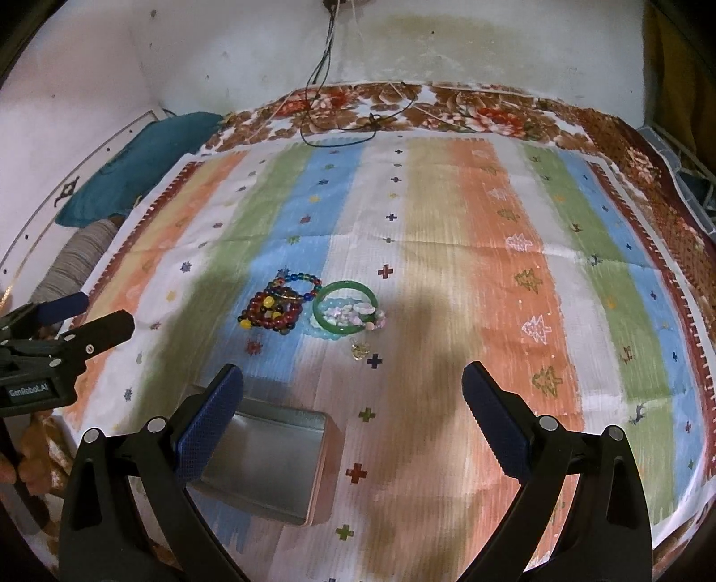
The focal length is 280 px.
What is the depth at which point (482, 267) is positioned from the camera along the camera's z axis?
0.328 meters

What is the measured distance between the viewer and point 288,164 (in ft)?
1.887

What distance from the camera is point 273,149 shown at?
0.648 m

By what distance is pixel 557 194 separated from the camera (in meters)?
0.416

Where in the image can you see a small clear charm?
(358, 349)

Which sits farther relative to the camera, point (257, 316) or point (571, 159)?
point (571, 159)

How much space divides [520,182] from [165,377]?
2.217ft

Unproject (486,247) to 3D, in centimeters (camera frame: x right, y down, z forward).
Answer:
(17.9, -6.2, 34.8)

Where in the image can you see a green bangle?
(345, 309)

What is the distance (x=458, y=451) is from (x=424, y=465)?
3.3cm

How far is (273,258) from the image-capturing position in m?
0.391

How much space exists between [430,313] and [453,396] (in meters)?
0.098

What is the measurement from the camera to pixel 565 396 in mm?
212

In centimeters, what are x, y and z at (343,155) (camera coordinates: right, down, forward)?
(-3.2, -30.9, 56.5)

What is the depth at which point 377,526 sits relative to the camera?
0.554ft

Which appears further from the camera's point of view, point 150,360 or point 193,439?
point 150,360

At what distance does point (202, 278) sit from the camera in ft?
1.268

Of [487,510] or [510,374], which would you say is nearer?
[487,510]

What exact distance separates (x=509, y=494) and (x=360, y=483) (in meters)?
0.137
